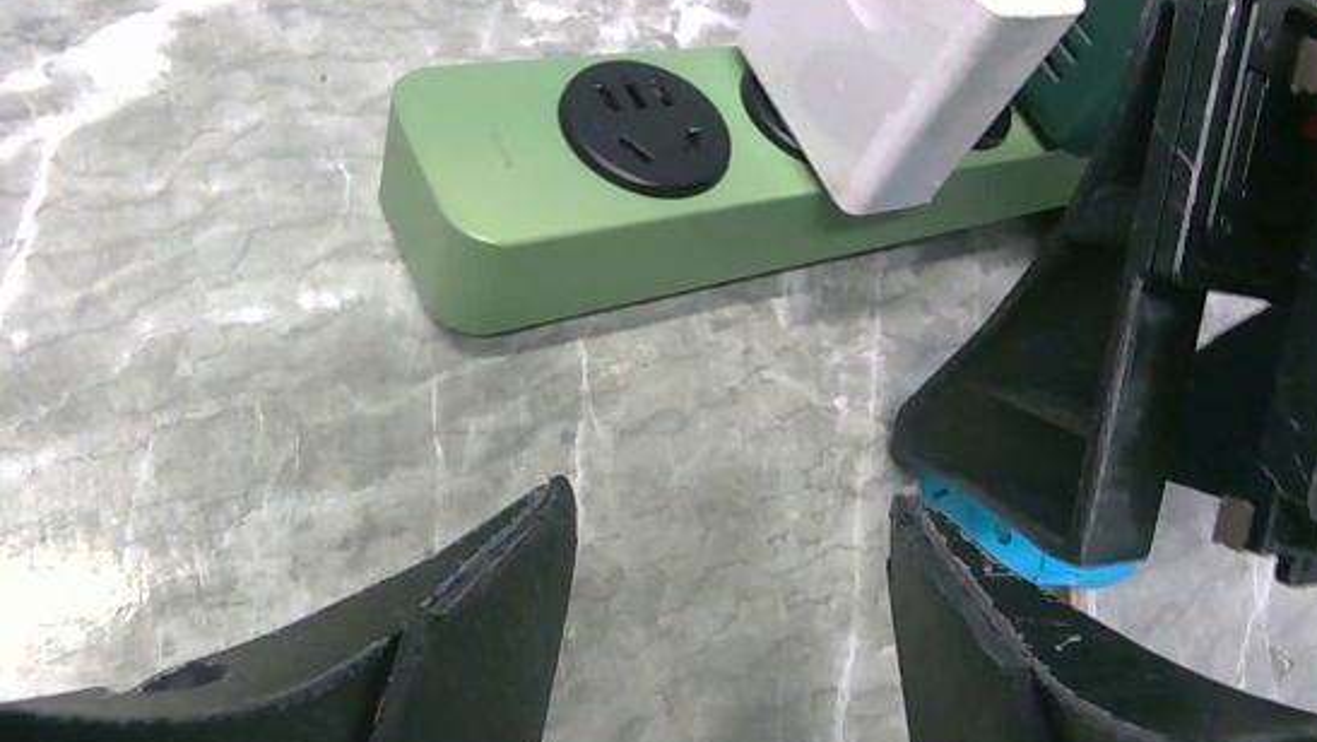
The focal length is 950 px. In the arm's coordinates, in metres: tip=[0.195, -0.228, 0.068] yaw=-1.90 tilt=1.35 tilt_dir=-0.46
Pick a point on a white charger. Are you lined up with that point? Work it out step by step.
White charger: at (911, 6)
Going straight down, the gripper lands at: (595, 583)
Error right in the image ≈ 0.017 m
Error up in the image ≈ 0.090 m
Image right, in the arm's axes = (cos(yaw), sin(yaw)) = (cos(-1.90), sin(-1.90)) = (-0.323, -0.946)
Image up, in the arm's axes = (-sin(yaw), cos(yaw)) = (0.946, -0.323)
Move = error right · image right + error up · image up = 0.017 · (-0.323, -0.946) + 0.090 · (0.946, -0.323) = (0.080, -0.045) m
New position = tip + move = (0.195, -0.228) + (0.080, -0.045) = (0.275, -0.273) m
Length of the move = √(0.080² + (-0.045)²) = 0.092 m
Lined up (within 0.02 m)? 0.092 ≥ 0.02, so no
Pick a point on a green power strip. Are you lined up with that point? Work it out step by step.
Green power strip: at (516, 237)
Going straight down, the gripper lands at: (595, 583)
Error right in the image ≈ -0.035 m
Error up in the image ≈ 0.052 m
Image right, in the arm's axes = (cos(yaw), sin(yaw)) = (cos(-1.90), sin(-1.90)) = (-0.323, -0.946)
Image up, in the arm's axes = (-sin(yaw), cos(yaw)) = (0.946, -0.323)
Move = error right · image right + error up · image up = -0.035 · (-0.323, -0.946) + 0.052 · (0.946, -0.323) = (0.060, 0.016) m
New position = tip + move = (0.195, -0.228) + (0.060, 0.016) = (0.255, -0.212) m
Length of the move = √(0.060² + 0.016²) = 0.062 m
Lined up (within 0.02 m)? 0.062 ≥ 0.02, so no
